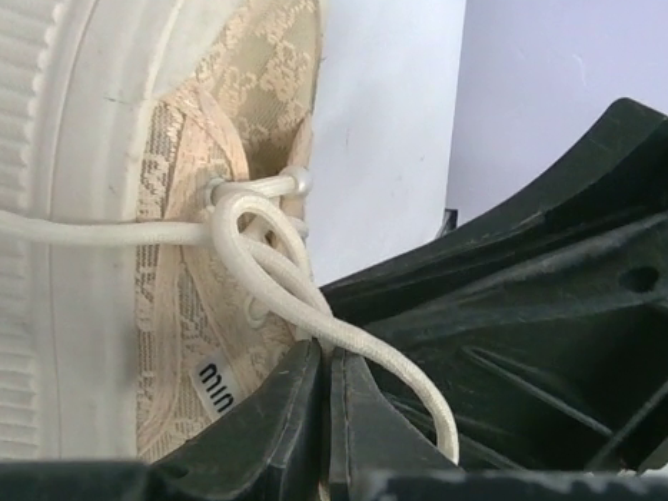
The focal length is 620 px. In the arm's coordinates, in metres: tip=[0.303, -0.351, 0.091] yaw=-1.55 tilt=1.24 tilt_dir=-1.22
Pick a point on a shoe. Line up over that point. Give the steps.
Shoe: at (143, 47)
Spot straight below the gripper: (243, 330)
Gap right in the picture ≈ 0.002 m
Gap up in the picture ≈ 0.066 m
Picture right, in the arm's axes = (cos(yaw), sin(yaw)) = (cos(-1.55), sin(-1.55)) = (0.021, -1.000)
Picture up, in the arm's axes = (-sin(yaw), cos(yaw)) = (1.000, 0.021)
Move = gap right × picture right + gap up × picture up = 0.002 × (0.021, -1.000) + 0.066 × (1.000, 0.021) = (0.066, -0.001) m
Goal = tip + move = (0.303, -0.351) + (0.066, -0.001) = (0.369, -0.352) m
Length of the move = √(0.066² + (-0.001)²) = 0.066 m
Lined up before the move (within 0.02 m)? 0.066 ≥ 0.02, so no
